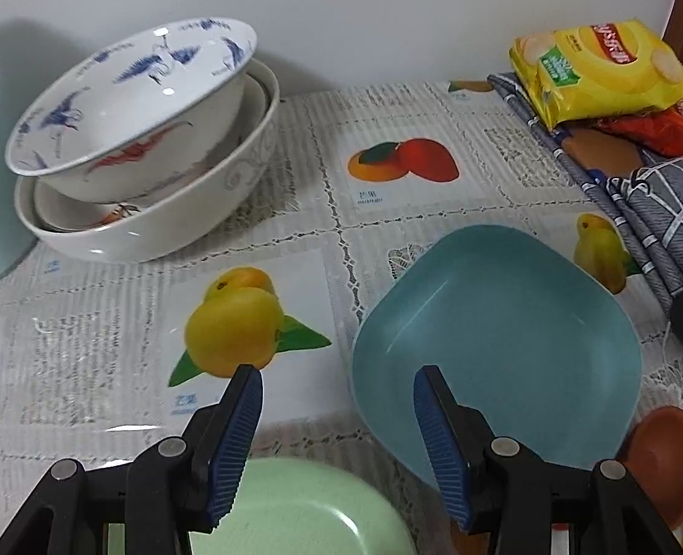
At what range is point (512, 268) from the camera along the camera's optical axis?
0.669 ft

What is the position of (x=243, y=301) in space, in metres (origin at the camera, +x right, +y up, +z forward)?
(-0.054, -0.013, 0.205)

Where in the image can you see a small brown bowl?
(666,461)

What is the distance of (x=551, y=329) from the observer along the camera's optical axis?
19.2 cm

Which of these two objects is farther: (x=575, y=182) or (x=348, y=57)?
(x=348, y=57)

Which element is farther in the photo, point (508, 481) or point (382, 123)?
point (382, 123)

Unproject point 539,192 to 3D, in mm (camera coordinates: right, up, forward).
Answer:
(152, 65, 260)

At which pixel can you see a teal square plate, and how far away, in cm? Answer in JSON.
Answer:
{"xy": [505, 343], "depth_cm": 19.1}

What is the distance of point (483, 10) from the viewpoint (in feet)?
0.982

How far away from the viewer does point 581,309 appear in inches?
7.36

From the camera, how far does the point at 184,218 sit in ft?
0.608

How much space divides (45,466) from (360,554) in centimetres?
18.8

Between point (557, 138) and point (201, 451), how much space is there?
345 mm

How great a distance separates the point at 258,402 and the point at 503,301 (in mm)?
151

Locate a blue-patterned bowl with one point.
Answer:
(140, 120)

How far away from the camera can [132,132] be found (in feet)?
0.850

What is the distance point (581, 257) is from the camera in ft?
0.733

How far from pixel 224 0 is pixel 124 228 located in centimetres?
22.6

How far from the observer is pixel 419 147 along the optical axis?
0.936ft

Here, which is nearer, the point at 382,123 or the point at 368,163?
the point at 368,163
